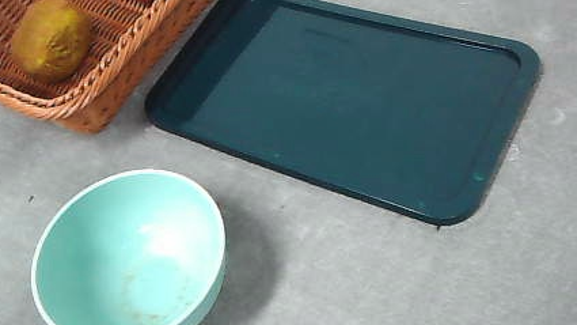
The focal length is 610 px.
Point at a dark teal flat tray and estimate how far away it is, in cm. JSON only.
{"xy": [345, 94], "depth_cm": 45.7}
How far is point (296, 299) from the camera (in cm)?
38.5
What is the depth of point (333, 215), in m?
0.41
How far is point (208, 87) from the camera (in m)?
0.49
